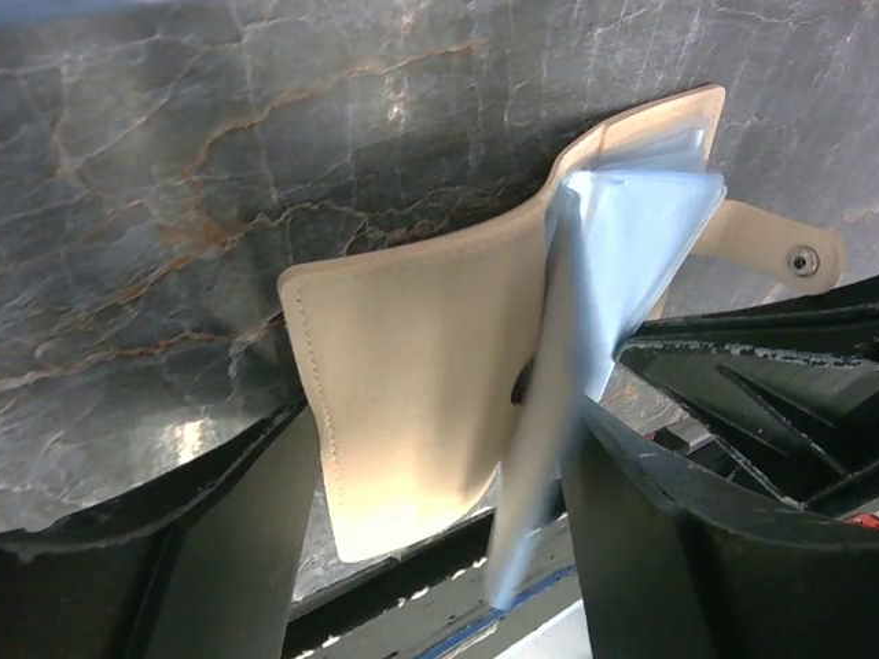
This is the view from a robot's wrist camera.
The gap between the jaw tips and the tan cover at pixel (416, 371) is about 1cm.
